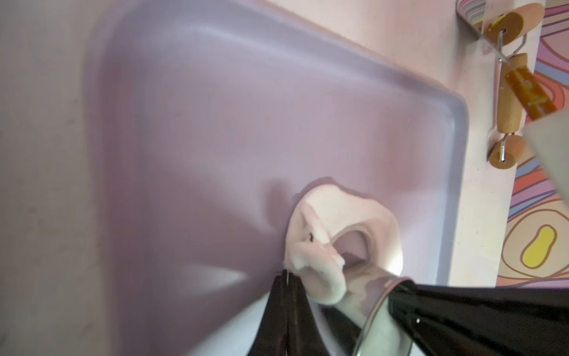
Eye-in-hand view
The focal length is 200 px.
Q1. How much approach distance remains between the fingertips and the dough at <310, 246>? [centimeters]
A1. roughly 1.1cm

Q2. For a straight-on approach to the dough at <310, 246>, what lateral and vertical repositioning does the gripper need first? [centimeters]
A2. right: 1.3cm, up: 1.3cm

